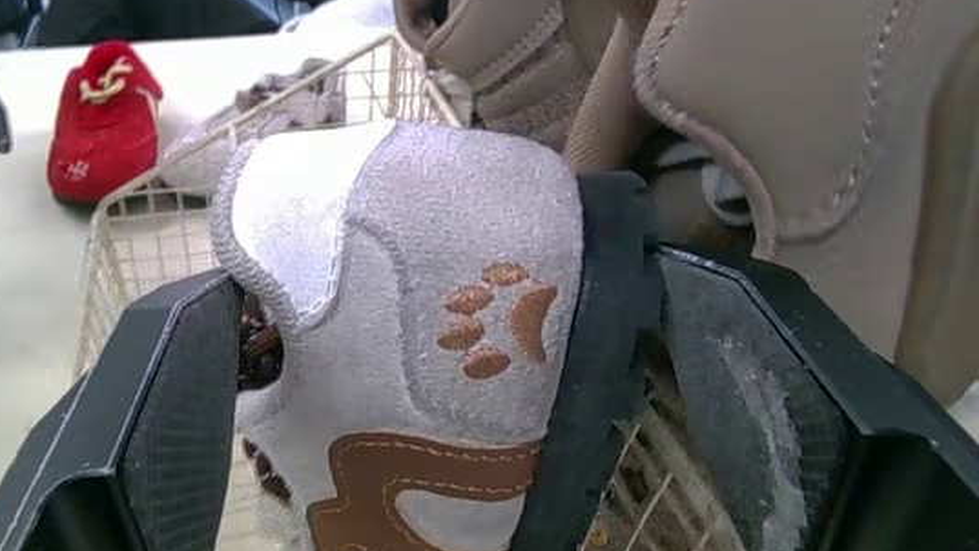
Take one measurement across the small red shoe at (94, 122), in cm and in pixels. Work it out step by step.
Real size ≈ 6.9 cm
Endpoints: (58, 120), (156, 126)
Apparent size = √((156 − 58)² + (126 − 120)²) = 98 px
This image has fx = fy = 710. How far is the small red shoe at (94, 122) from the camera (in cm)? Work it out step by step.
Depth = focal length × real size / apparent size = 710 × 6.9 / 98 = 50.0 cm
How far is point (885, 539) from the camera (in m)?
0.062
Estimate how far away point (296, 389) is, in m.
0.101
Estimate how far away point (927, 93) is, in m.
0.081
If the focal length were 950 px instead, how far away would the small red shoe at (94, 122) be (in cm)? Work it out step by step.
Depth = focal length × real size / apparent size = 950 × 6.9 / 98 = 66.9 cm
